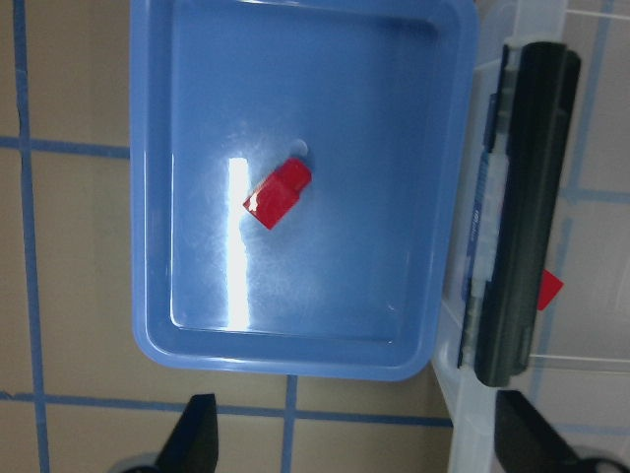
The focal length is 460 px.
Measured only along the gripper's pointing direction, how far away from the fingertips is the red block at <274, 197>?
20 cm
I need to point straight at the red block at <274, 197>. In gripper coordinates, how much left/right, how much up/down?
Left: 5 cm, up: 7 cm
